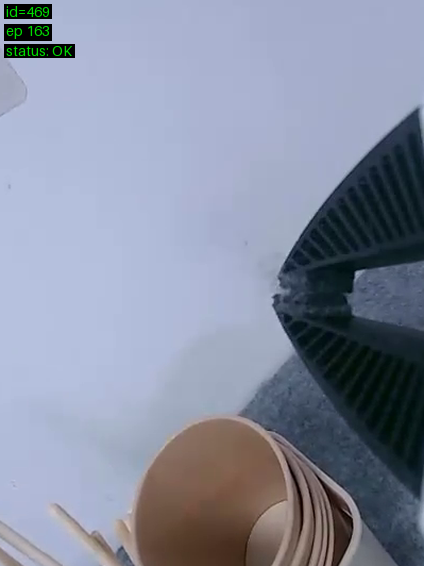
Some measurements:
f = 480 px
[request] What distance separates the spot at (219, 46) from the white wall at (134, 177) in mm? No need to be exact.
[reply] 122mm
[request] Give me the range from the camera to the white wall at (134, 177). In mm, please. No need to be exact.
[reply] 358mm
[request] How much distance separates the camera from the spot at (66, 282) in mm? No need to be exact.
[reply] 354mm
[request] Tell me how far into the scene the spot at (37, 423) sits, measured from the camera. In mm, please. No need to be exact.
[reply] 375mm
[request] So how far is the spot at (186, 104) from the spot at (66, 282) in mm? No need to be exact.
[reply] 164mm
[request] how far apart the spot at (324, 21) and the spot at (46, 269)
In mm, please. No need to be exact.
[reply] 315mm
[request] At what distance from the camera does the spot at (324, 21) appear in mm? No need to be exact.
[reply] 409mm
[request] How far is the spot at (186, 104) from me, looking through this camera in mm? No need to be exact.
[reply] 363mm
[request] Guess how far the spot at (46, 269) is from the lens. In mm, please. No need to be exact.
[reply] 344mm
